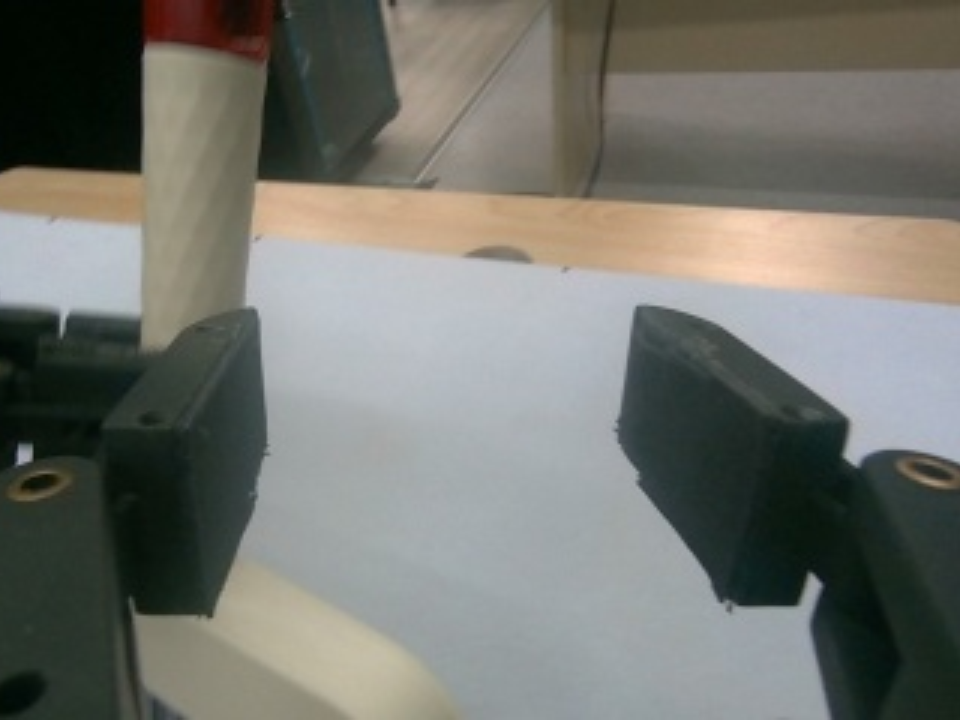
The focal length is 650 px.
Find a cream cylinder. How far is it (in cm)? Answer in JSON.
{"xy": [202, 82], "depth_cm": 13.2}
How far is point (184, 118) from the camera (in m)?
0.134
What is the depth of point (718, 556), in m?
0.079
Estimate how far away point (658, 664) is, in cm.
19.9
